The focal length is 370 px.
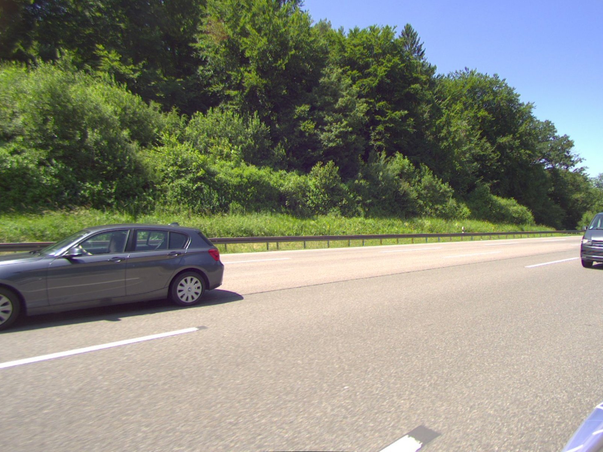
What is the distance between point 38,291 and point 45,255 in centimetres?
86

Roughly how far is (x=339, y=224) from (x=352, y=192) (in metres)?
5.02

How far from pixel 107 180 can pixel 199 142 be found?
31.5 ft

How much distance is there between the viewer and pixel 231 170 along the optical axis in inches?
1067

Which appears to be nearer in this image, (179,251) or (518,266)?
(179,251)

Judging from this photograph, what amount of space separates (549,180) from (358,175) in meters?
60.3

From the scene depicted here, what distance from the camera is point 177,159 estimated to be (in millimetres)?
24957

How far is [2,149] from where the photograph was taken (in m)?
18.5

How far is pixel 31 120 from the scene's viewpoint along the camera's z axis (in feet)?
63.8

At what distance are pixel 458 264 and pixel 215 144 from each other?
22874 mm

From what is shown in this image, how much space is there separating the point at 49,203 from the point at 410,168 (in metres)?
34.1

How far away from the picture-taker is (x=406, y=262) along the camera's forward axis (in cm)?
1386

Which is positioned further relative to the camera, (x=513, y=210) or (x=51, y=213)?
(x=513, y=210)

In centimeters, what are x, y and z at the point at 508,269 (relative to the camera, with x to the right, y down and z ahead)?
(664, 134, 1188)

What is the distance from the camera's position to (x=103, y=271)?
5.86m

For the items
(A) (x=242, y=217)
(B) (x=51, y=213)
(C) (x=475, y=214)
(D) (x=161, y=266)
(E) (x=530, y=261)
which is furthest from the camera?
(C) (x=475, y=214)

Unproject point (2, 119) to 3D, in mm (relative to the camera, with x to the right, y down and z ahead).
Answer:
(-16634, -5699, 21041)

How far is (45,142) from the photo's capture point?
20.0m

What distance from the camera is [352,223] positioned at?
3122 cm

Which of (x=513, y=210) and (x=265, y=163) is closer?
(x=265, y=163)

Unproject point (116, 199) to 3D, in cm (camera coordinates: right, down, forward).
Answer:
(-1049, -146, 2140)

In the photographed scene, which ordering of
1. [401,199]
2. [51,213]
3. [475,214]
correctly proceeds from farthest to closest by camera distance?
[475,214], [401,199], [51,213]

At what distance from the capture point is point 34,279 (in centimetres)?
537
